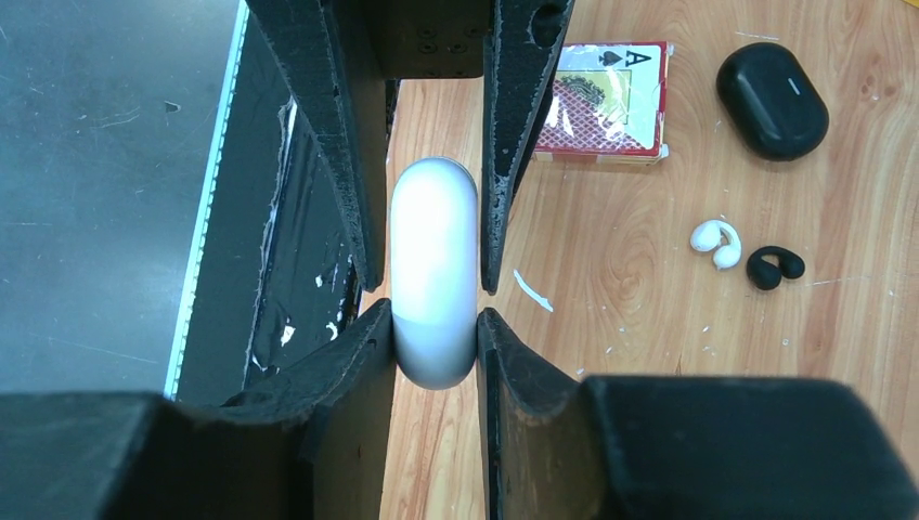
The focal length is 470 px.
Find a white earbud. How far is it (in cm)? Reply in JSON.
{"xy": [713, 230], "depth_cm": 25.2}
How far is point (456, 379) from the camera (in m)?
0.13
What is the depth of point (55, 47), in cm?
38.5
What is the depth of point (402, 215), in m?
0.12
